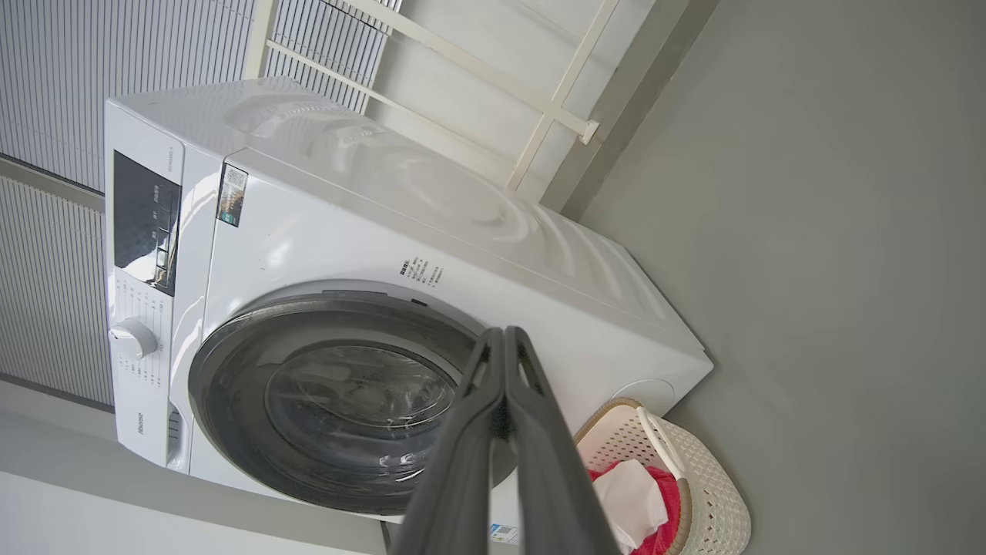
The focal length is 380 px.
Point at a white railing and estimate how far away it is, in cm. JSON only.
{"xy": [545, 105], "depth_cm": 109.5}
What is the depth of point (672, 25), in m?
0.990
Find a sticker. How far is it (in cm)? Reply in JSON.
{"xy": [234, 176], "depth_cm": 39.3}
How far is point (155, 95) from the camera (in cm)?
43.5
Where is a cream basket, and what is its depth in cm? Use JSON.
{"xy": [625, 434], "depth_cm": 57.4}
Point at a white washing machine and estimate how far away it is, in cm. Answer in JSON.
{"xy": [320, 257], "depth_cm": 43.9}
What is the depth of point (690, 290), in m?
0.674
